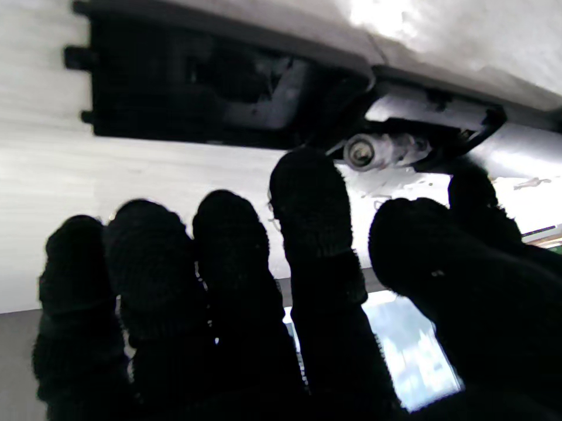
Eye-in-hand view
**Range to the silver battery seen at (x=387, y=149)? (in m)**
0.094m.

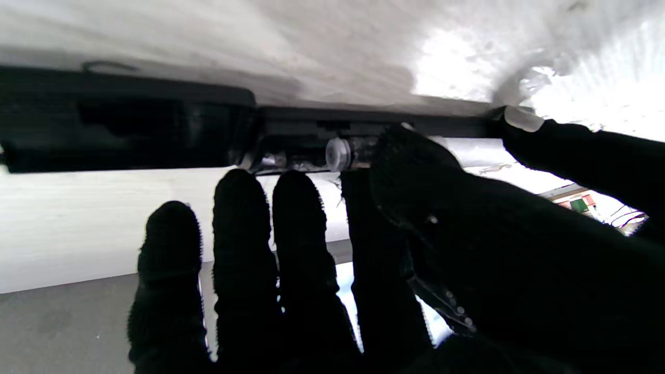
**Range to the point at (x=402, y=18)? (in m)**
0.062m.

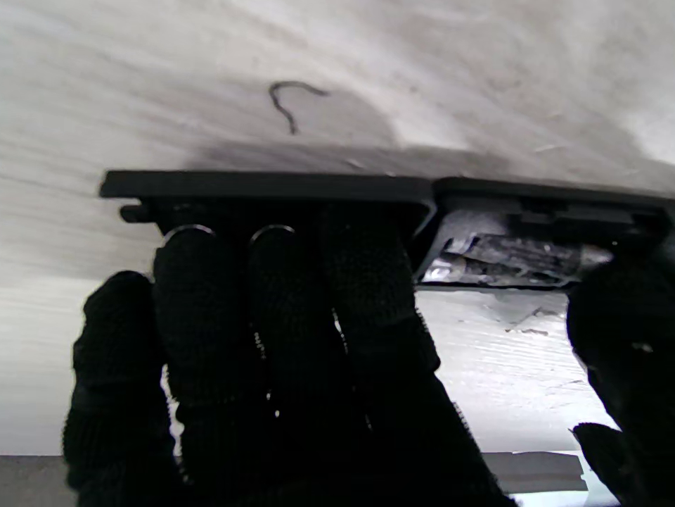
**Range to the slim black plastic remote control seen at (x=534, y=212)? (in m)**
0.077m.

